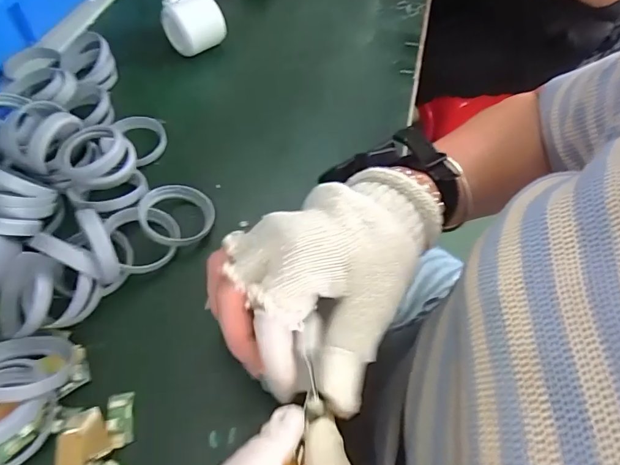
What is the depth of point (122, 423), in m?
0.282
